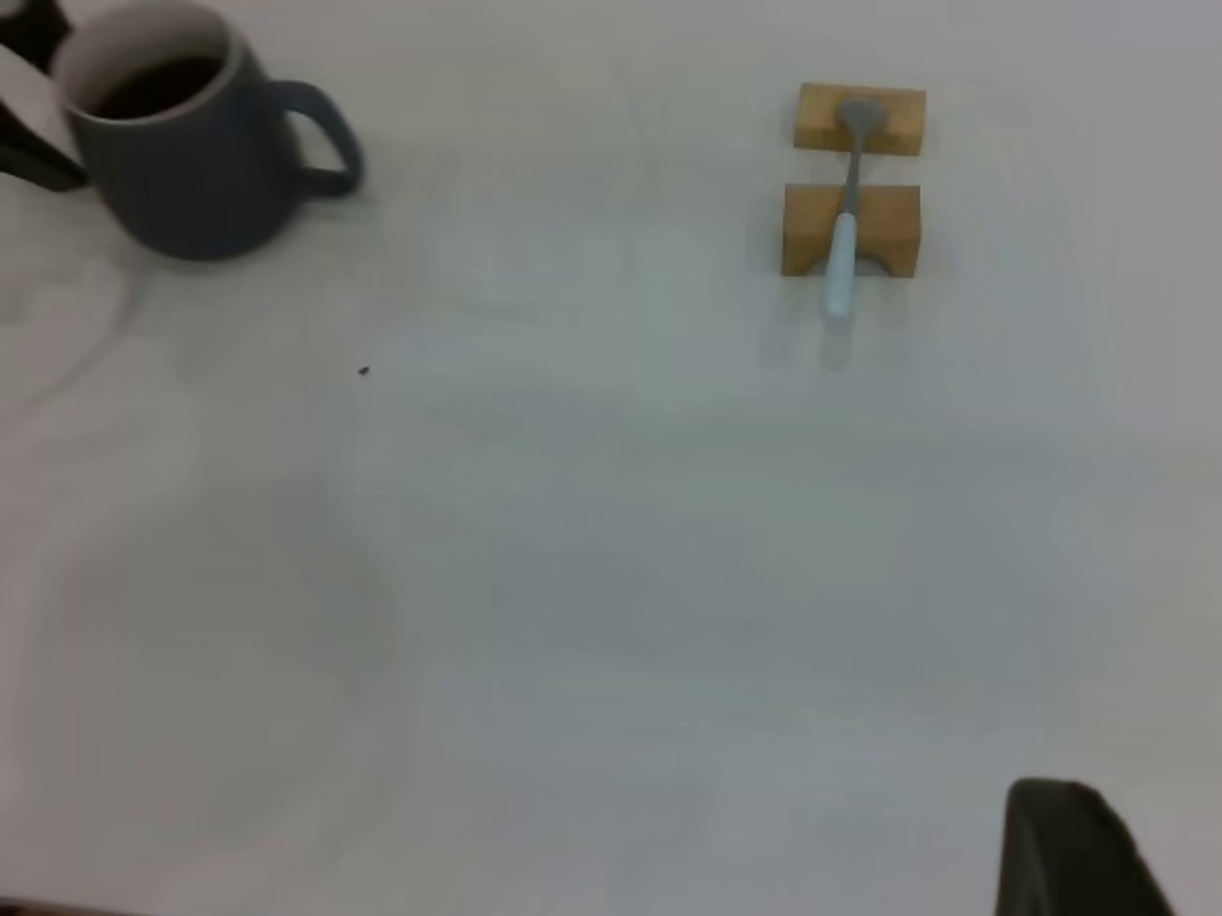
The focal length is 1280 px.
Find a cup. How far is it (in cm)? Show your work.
Location: (176, 115)
Edges: (91, 180), (269, 79)
Apparent span = √((269 − 91)² + (180 − 79)²) = 205 px
Real span ≈ 8.8 cm
Distance = focal length × real span ÷ apparent span = 1280 × 8.8 ÷ 205 = 54.9 cm
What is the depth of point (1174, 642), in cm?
49.3
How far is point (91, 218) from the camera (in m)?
0.61
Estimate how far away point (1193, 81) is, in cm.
63.8
